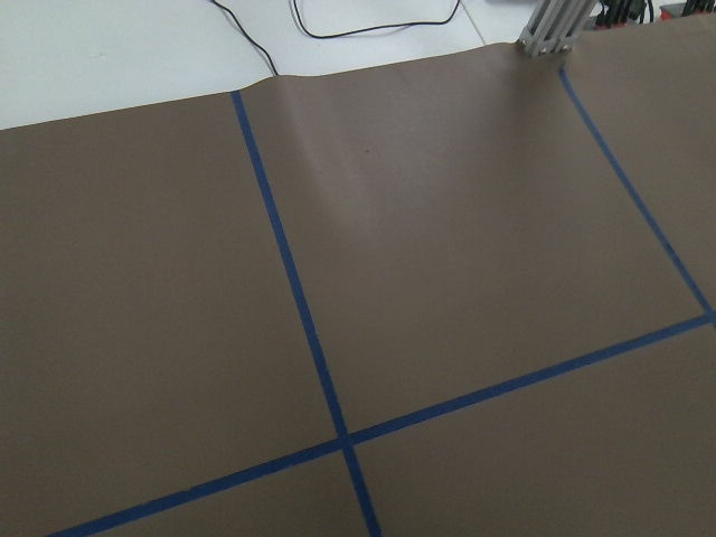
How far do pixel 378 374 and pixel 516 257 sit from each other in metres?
0.191

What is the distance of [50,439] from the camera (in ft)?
1.384

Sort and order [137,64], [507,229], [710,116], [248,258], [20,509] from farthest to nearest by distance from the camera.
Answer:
[137,64], [710,116], [507,229], [248,258], [20,509]

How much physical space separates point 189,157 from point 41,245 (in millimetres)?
164

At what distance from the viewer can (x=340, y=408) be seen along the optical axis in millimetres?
457

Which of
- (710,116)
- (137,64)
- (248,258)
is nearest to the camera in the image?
(248,258)

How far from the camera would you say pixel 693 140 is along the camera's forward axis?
24.81 inches

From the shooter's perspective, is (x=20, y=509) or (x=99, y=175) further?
(x=99, y=175)

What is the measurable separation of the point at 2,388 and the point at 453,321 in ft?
1.308

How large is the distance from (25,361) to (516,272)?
46.1 cm

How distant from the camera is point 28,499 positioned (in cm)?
40.3

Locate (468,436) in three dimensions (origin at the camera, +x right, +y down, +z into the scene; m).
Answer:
(0.097, 0.146, 0.460)

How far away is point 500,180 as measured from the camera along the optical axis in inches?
22.63

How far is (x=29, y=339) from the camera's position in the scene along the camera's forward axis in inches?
17.78

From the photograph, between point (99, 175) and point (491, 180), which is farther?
point (491, 180)

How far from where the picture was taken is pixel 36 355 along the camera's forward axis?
0.447 meters

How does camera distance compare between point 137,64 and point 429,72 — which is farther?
point 137,64

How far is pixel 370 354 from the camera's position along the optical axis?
48.0cm

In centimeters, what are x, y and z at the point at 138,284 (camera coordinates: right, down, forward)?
(-20.4, 1.2, 48.3)

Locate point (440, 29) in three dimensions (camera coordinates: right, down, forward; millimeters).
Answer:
(127, -377, 810)

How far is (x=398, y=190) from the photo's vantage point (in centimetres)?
55.6

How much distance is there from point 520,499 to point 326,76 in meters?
0.486

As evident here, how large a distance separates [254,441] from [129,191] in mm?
276
